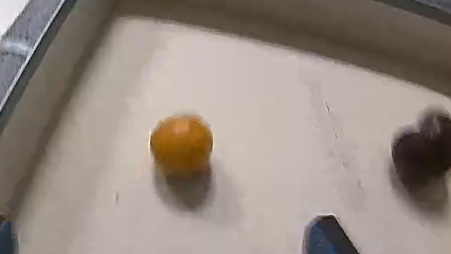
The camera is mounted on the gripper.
The span of the orange fruit near (181, 143) from edge to edge is 0.021 m.
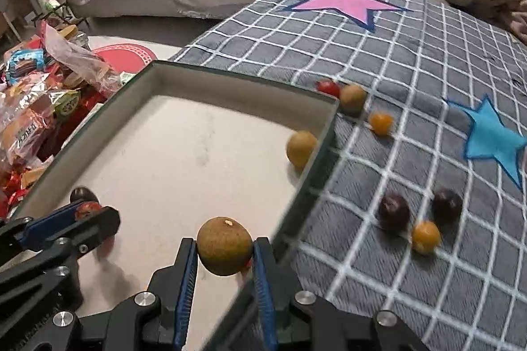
The span of the brown round fruit near (224, 246) from edge to edge is 0.024 m.
